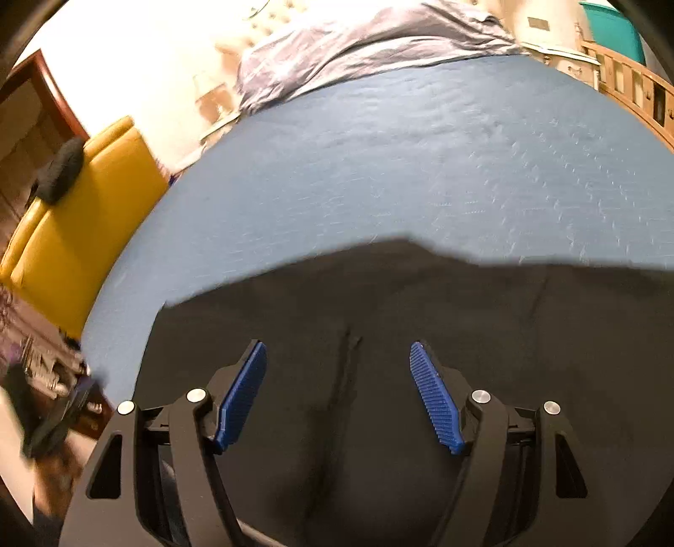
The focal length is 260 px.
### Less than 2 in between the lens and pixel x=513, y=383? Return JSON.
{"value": false}

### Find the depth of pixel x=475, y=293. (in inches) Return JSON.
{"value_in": 6.4}

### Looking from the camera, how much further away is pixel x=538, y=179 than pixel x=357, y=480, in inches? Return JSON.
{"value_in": 3.8}

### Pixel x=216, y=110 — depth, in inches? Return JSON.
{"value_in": 67.5}

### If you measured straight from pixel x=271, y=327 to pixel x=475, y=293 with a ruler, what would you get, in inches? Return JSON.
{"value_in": 6.4}

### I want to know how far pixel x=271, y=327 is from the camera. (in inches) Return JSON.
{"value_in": 8.4}

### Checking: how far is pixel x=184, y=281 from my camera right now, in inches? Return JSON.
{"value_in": 14.4}

